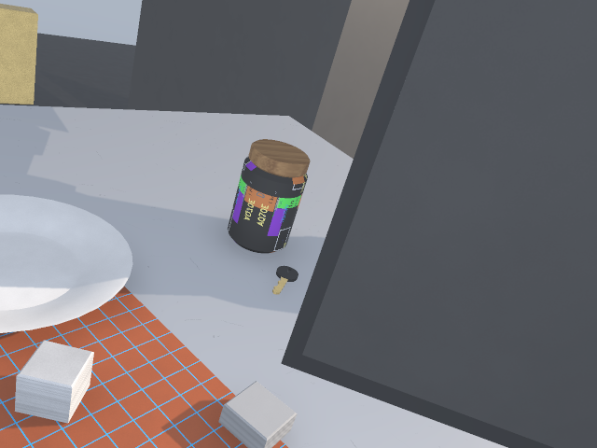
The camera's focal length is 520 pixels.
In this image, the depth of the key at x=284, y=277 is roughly 53.3 centimeters.
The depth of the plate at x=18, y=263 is 44.2 centimeters.
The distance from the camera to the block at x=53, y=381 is 31.8 centimeters.
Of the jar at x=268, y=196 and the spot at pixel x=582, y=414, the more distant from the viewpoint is the jar at x=268, y=196.
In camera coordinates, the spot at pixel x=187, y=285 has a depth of 48.5 centimeters.
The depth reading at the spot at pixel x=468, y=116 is 20.8 centimeters.
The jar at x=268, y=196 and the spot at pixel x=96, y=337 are 20.9 centimeters apart.
